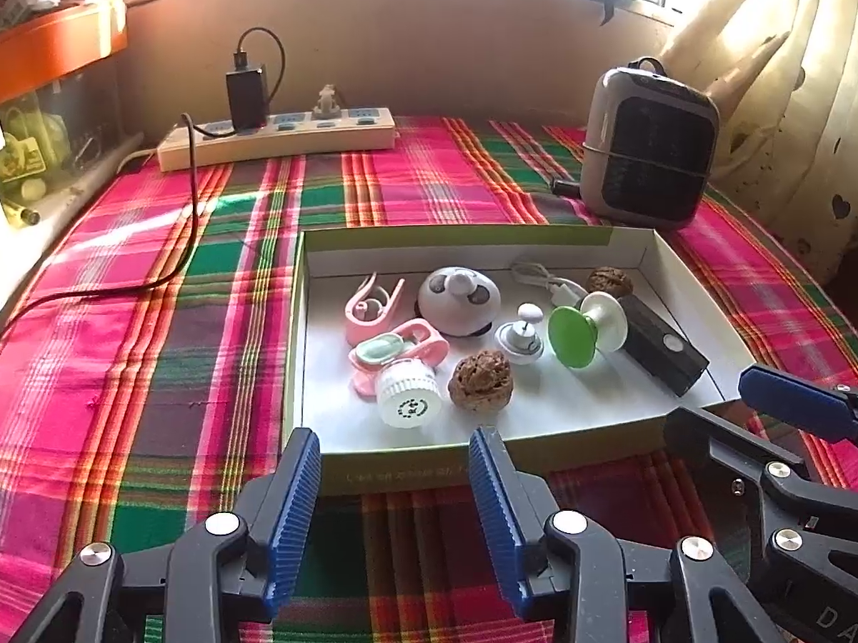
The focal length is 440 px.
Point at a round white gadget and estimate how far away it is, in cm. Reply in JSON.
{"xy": [456, 298], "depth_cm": 23.0}
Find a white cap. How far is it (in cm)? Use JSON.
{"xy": [408, 402], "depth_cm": 17.9}
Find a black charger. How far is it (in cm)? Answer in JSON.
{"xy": [246, 98], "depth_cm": 38.9}
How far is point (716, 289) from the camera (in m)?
0.28
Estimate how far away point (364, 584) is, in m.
0.14
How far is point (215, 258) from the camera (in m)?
0.28
